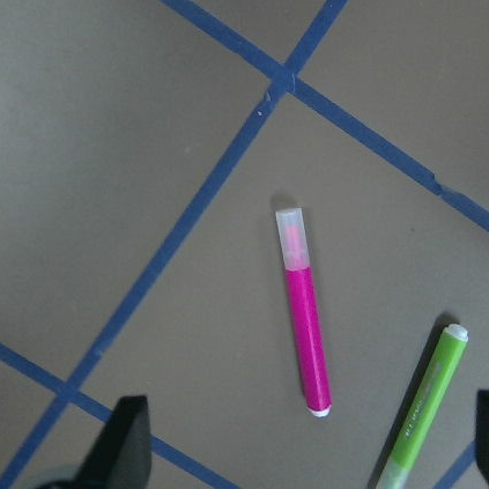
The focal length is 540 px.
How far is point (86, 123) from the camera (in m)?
0.316
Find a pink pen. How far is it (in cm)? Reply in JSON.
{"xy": [306, 327], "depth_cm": 32.8}
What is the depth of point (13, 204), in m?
0.324
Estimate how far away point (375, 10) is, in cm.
30.5
